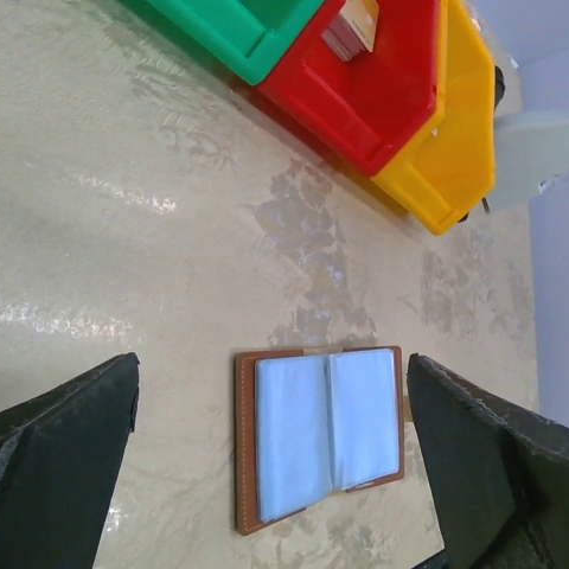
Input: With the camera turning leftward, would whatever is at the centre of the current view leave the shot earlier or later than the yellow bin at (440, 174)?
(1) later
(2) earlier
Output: 1
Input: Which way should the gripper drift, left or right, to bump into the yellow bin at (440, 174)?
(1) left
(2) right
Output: 2
